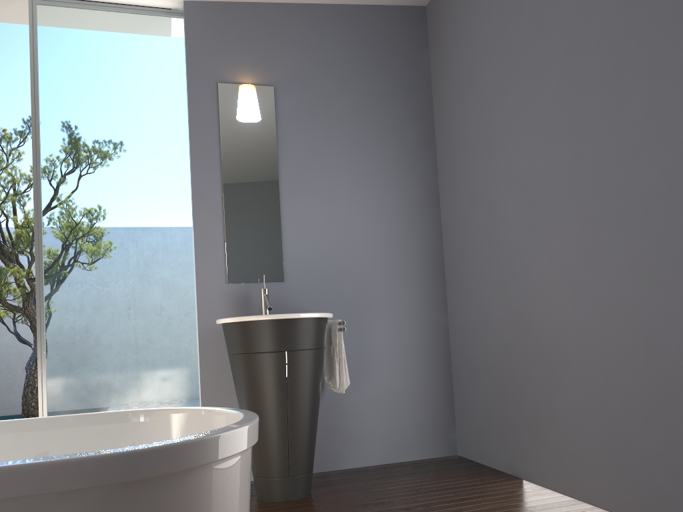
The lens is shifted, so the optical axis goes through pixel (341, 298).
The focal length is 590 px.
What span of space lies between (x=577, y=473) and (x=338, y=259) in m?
1.89

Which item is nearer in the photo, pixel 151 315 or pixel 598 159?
pixel 598 159

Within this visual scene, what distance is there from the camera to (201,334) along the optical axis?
3.57 m

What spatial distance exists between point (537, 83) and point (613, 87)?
554mm

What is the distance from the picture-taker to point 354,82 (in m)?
3.99

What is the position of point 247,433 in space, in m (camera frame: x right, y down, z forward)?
(-0.23, 0.33, 1.45)

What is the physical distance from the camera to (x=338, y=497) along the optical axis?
10.2 feet

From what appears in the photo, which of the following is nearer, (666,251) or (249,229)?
(666,251)

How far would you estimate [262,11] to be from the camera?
3.84 metres

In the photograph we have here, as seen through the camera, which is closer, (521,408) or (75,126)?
(521,408)

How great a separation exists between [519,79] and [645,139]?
3.26 feet

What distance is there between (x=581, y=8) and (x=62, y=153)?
9.59 feet

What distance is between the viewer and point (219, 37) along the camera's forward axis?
3745mm

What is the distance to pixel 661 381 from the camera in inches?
91.3

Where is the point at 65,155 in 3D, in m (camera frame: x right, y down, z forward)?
(-1.65, -0.86, 3.54)

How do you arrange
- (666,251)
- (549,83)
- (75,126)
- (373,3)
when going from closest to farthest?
1. (666,251)
2. (549,83)
3. (75,126)
4. (373,3)

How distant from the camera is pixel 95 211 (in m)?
3.56

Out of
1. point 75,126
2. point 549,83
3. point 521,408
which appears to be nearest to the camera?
point 549,83

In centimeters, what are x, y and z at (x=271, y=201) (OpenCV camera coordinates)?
(-45, -62, 375)

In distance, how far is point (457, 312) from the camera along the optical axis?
3.91m

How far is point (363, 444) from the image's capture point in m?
3.80

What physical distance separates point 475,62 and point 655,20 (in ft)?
4.61

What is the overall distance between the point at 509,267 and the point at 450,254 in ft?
2.35
